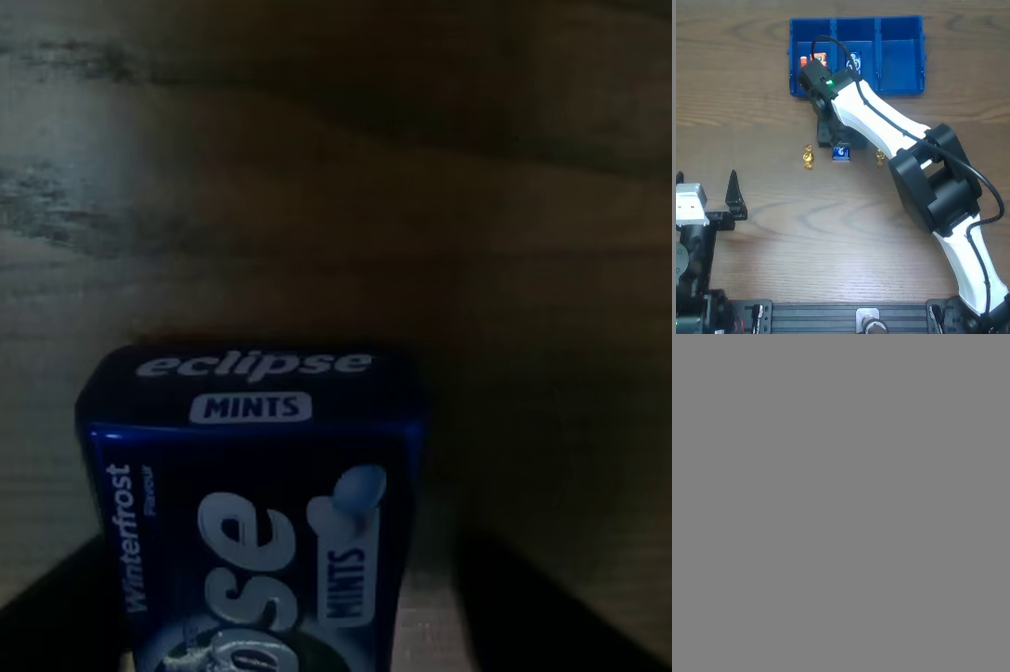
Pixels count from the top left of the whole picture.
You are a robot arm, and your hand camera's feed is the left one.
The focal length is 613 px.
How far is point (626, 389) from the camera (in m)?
0.09
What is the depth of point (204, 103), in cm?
7.4
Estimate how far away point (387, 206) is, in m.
0.08
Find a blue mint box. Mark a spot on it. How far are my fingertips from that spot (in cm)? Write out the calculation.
Where the fingertips would meet: pixel (310, 529), depth ~ 9.9 cm
Blue mint box: pixel (253, 514), depth ~ 6.9 cm
Ahead = object depth - fingertip depth = 6.9 - 9.9 = -3.0 cm
Right of the fingertips ~ -0.7 cm
Down from the fingertips ~ -1.1 cm
Straight-line distance = sqrt(ahead**2 + right**2 + down**2) = sqrt((-3.0)**2 + (-0.7)**2 + (-1.1)**2) = 3.3 cm
